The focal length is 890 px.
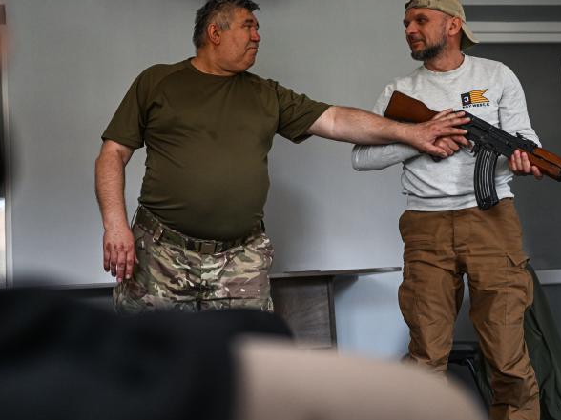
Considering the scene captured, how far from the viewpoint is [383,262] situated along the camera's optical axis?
504 centimetres

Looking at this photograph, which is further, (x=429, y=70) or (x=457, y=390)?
(x=429, y=70)

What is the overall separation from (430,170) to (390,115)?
10.1 inches

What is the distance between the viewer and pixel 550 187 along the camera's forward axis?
548 centimetres

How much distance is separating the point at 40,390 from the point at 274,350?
14 centimetres

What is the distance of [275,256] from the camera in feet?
16.0

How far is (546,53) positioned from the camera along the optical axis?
5.69 meters

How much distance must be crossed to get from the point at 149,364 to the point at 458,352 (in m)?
3.87

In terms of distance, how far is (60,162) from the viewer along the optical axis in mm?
4732

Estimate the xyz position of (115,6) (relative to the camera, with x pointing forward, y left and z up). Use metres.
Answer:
(4.90, 0.91, 1.13)

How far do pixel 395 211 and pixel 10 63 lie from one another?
7.44ft

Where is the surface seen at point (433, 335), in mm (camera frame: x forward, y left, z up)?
(3193, -543, -447)

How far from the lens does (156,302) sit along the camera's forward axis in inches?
111

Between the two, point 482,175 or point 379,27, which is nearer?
point 482,175

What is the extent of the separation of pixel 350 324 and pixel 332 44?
160cm

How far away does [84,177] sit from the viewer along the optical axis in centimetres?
475

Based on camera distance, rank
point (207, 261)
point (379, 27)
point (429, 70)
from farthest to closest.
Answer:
point (379, 27)
point (429, 70)
point (207, 261)

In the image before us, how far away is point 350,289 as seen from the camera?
16.4 feet

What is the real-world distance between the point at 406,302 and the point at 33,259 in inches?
86.5

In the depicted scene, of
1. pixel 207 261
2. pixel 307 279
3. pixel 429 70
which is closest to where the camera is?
pixel 207 261

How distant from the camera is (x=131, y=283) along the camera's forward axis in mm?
2890

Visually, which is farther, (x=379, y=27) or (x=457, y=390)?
(x=379, y=27)

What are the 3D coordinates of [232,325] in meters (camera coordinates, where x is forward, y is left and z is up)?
(0.54, 0.03, -0.07)
